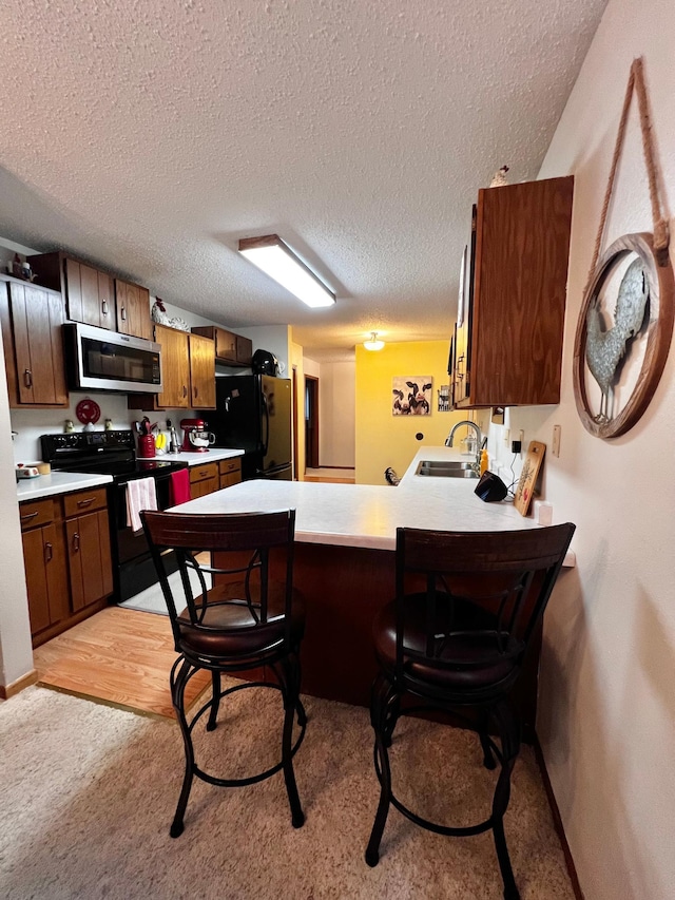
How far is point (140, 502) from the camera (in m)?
2.623
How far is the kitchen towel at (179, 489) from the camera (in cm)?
305.3
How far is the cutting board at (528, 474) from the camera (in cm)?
155.0
